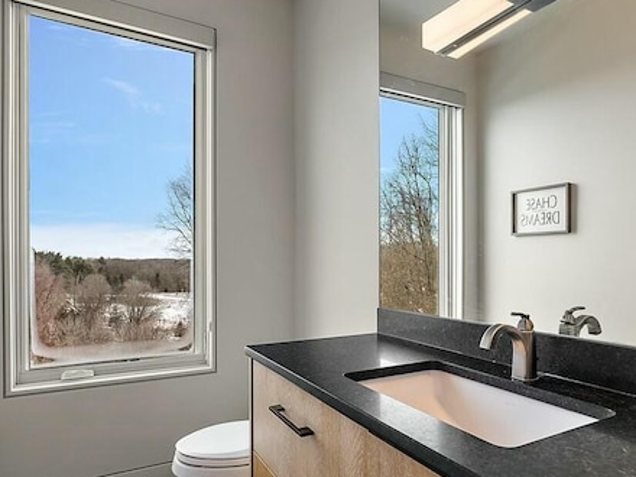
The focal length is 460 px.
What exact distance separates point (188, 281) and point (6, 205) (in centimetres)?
84

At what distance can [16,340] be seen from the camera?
1.97 m

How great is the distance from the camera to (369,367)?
3.99 ft

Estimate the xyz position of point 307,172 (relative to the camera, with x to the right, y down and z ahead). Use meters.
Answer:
(-0.05, -0.34, 2.44)

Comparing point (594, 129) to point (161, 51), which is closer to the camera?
point (594, 129)

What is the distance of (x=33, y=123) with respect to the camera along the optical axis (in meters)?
2.07

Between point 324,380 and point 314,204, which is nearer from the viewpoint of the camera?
point 324,380

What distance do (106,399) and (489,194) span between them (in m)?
1.83

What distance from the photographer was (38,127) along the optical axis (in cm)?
208

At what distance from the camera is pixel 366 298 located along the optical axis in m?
1.94

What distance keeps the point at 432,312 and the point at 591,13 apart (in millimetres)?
939

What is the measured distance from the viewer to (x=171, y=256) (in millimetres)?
2347

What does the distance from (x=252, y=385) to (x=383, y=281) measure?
66 cm

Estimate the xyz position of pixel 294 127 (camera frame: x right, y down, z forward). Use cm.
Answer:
(-13, -60, 257)

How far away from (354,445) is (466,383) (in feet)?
1.48

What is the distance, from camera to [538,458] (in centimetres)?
64

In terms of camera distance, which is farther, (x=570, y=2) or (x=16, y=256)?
(x=16, y=256)

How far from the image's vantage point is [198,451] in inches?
66.8

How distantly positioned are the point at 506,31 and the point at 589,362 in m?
0.94

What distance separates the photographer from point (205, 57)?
2.40 metres

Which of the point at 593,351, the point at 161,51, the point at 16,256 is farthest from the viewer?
the point at 161,51

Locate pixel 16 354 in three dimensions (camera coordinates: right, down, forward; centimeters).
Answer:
(-127, 49, 197)

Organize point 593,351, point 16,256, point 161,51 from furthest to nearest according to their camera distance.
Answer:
point 161,51, point 16,256, point 593,351
